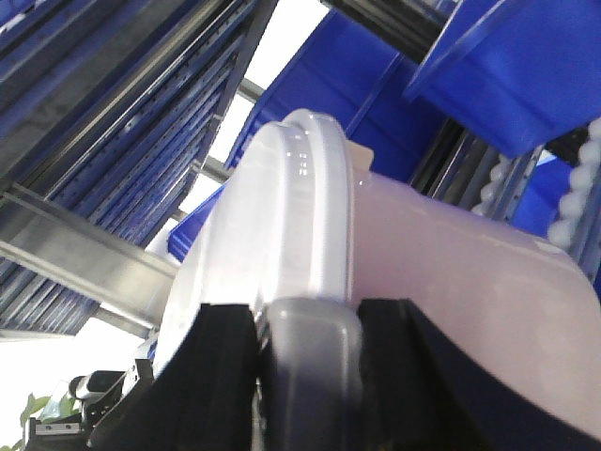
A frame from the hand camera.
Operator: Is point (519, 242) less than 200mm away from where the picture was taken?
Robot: Yes.
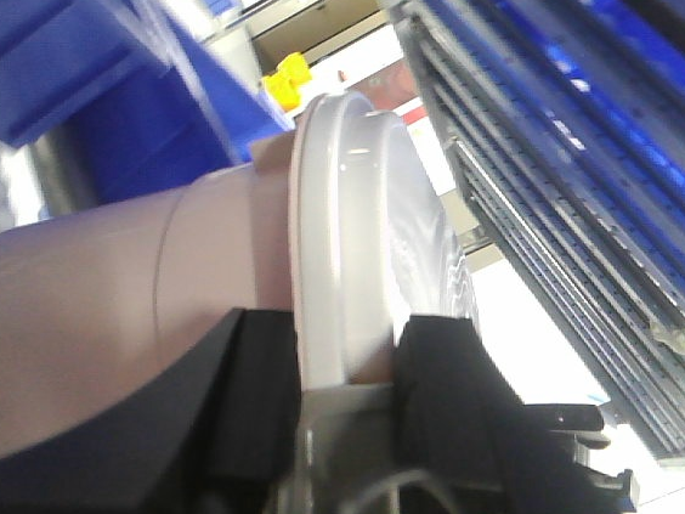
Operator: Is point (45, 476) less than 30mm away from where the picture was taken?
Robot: No.
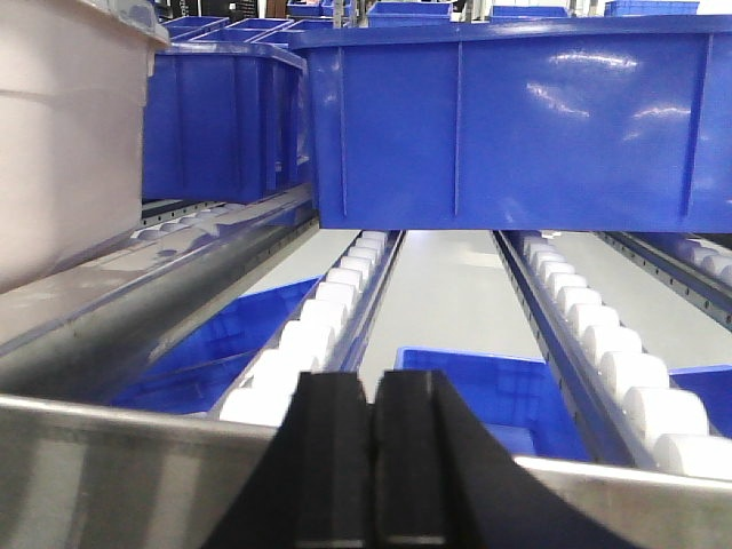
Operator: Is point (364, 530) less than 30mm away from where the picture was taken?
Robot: No.
